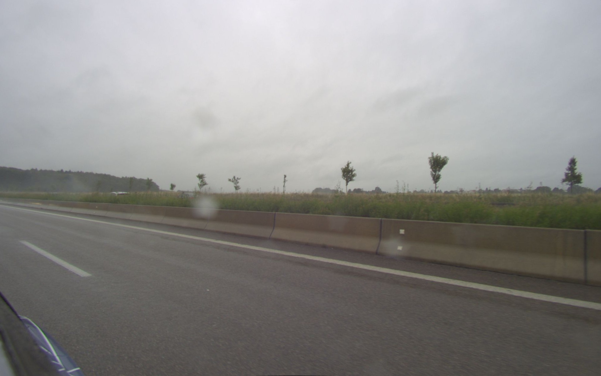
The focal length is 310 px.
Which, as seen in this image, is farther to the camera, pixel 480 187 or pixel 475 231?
pixel 480 187

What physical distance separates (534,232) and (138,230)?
40.3ft

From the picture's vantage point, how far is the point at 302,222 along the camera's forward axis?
28.7 feet

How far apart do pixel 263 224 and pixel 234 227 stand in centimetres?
133

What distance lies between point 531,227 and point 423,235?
1849 millimetres

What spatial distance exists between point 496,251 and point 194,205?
10.7 m

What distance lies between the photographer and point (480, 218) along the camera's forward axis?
6.44m

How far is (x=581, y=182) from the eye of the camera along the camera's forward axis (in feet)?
77.6

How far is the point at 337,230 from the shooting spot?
7998 mm

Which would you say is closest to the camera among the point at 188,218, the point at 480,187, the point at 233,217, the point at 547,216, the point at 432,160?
the point at 547,216

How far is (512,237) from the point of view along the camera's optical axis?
5609mm

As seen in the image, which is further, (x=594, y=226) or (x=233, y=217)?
(x=233, y=217)

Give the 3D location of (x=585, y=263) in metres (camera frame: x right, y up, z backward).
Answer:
(4.55, -1.17, -4.91)

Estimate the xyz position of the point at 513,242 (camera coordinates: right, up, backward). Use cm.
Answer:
(386, -95, -554)

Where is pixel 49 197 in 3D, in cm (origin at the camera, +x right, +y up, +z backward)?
(-2396, -96, -3044)

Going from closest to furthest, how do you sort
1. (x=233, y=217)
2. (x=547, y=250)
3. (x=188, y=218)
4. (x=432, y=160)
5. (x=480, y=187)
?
1. (x=547, y=250)
2. (x=480, y=187)
3. (x=233, y=217)
4. (x=188, y=218)
5. (x=432, y=160)

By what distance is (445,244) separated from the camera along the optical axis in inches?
245

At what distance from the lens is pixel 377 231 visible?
726cm

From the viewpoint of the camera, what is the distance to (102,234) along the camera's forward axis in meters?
11.1

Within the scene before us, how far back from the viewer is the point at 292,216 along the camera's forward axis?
9.06 meters

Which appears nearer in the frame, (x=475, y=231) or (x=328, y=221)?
(x=475, y=231)

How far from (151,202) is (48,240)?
19.3 ft

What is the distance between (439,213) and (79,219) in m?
19.2
